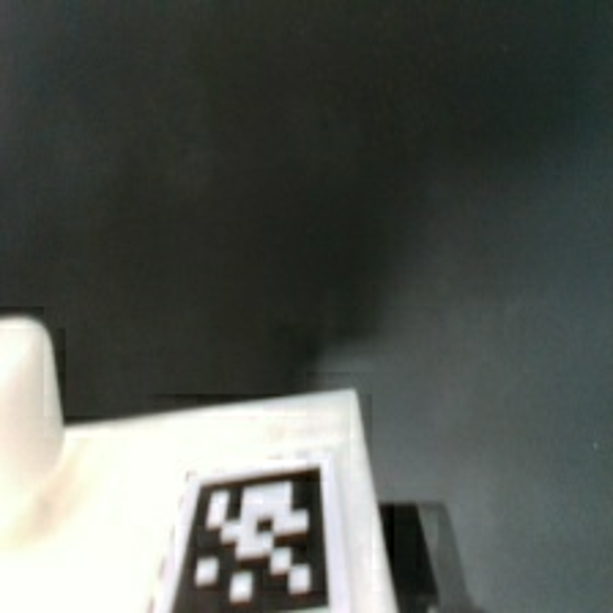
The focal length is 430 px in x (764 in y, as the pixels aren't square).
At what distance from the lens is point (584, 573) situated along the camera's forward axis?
12.1cm

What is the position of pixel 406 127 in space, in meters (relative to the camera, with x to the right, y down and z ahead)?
(0.022, -0.023, 0.100)

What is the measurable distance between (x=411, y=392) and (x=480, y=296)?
0.84 inches

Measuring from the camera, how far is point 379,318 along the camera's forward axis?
10.6cm

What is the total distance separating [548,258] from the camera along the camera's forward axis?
107 mm

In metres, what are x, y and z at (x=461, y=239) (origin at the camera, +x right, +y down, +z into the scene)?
(0.036, -0.008, 0.105)

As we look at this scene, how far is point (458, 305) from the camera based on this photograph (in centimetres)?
10.7

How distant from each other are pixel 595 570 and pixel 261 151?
11.3 cm

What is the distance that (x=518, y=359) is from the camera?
0.11 meters

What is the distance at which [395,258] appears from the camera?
0.343ft

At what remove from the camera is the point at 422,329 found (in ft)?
0.35

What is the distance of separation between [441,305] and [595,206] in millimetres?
39

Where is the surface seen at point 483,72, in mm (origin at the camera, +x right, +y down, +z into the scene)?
(39, -30, 99)

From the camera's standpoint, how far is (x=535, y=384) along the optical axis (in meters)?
0.11

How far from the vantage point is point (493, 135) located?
0.10m

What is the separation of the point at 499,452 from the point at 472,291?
0.03m

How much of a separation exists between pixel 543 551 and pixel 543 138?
0.06m

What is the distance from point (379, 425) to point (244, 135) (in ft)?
0.17
